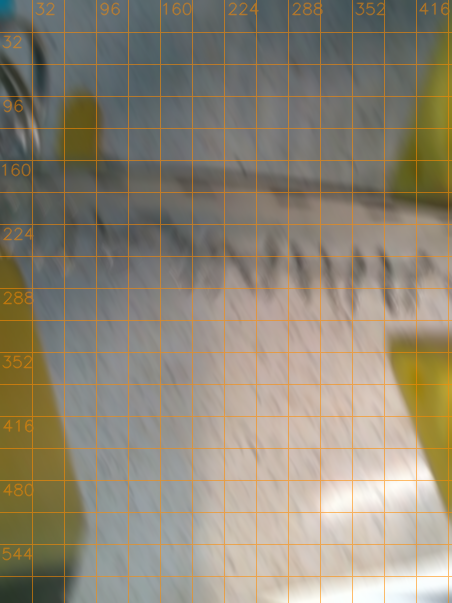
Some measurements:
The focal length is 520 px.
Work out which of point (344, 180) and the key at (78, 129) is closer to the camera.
Point (344, 180).
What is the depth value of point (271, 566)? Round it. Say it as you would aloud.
Twenty-four centimetres.
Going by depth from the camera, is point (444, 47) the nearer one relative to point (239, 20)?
Yep.
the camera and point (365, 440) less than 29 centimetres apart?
Yep.
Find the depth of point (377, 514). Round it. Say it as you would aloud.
Twenty-two centimetres.
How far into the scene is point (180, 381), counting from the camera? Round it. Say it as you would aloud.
Twenty-five centimetres.
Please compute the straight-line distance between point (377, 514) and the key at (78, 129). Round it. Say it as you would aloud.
Twenty-three centimetres.
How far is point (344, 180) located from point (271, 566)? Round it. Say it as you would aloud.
Eighteen centimetres.
